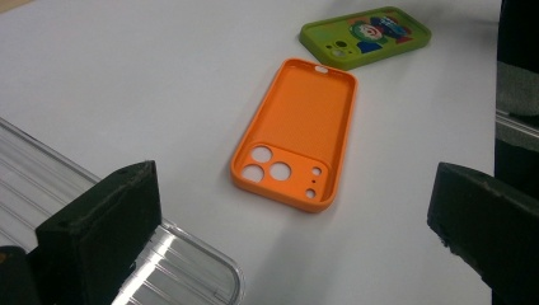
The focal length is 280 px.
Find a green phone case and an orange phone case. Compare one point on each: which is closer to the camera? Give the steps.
Green phone case: at (365, 34), depth ≈ 31.1 cm
Orange phone case: at (299, 127), depth ≈ 23.1 cm
Compare the depths: 23.1 < 31.1
Closer: orange phone case
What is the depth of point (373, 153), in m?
0.226
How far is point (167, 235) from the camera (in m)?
0.170
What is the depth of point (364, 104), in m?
0.259
